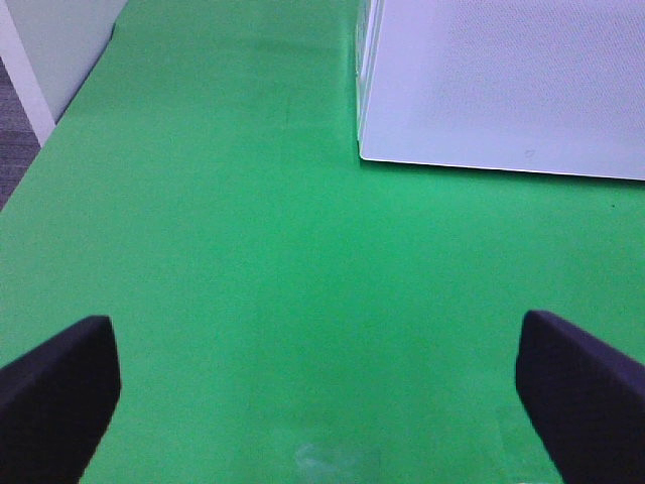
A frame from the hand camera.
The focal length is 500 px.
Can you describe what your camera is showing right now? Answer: I see a mostly bare, smooth green surface with a pale, flat-sided object at the upper right and two dark gripper fingers reaching in from the lower corners.
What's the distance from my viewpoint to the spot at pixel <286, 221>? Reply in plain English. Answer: It's 19.4in away.
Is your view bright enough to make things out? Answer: Yes, the scene is evenly and brightly lit.
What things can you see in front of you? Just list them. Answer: Green surface, pale flat-sided object, two dark gripper fingers
